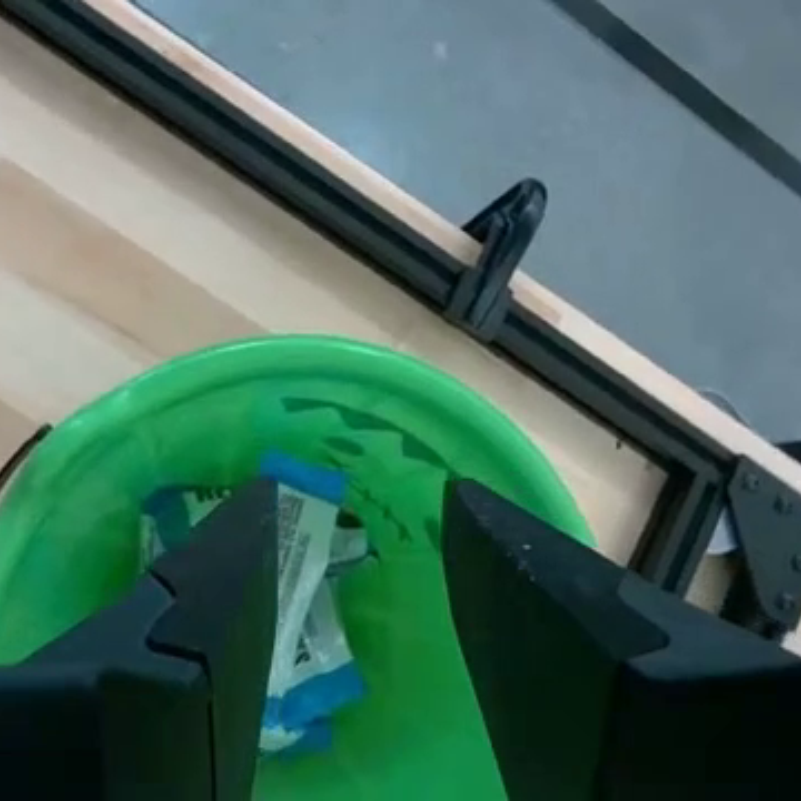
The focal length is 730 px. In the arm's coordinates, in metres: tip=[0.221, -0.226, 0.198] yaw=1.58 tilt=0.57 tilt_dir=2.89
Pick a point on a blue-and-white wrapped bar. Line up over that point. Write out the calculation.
Blue-and-white wrapped bar: at (303, 584)
Spot straight below the gripper: (255, 530)
Offset right in the picture ≈ 0.011 m
Offset up in the picture ≈ -0.018 m
Picture right, in the arm's axes = (cos(yaw), sin(yaw)) = (cos(1.58), sin(1.58)) = (-0.009, 1.000)
Picture up, in the arm's axes = (-sin(yaw), cos(yaw)) = (-1.000, -0.009)
Move = offset right * picture right + offset up * picture up = 0.011 * (-0.009, 1.000) + (-0.018) * (-1.000, -0.009) = (0.018, 0.011) m
Goal = tip + move = (0.221, -0.226) + (0.018, 0.011) = (0.239, -0.215) m
Length of the move = sqrt(0.018^2 + 0.011^2) = 0.021 m
Lined up before moving (within 0.02 m)? 0.021 >= 0.02, so no
